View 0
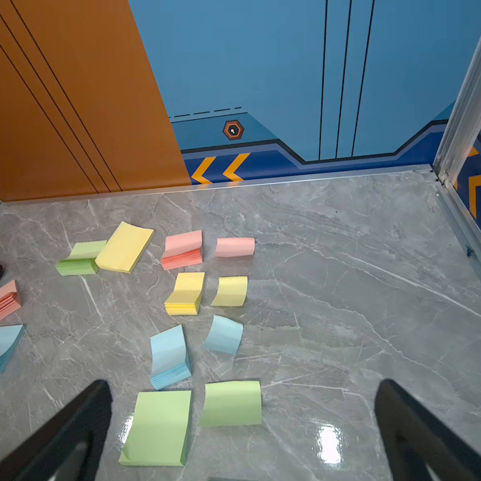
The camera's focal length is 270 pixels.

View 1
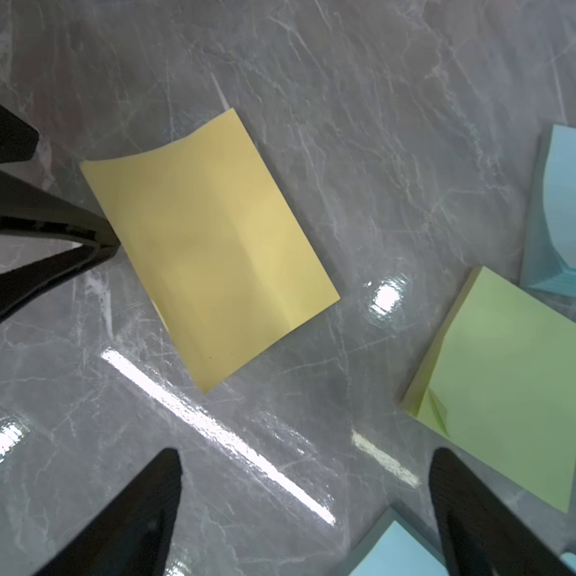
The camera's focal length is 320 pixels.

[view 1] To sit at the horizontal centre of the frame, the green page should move left.
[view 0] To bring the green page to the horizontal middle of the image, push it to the right.
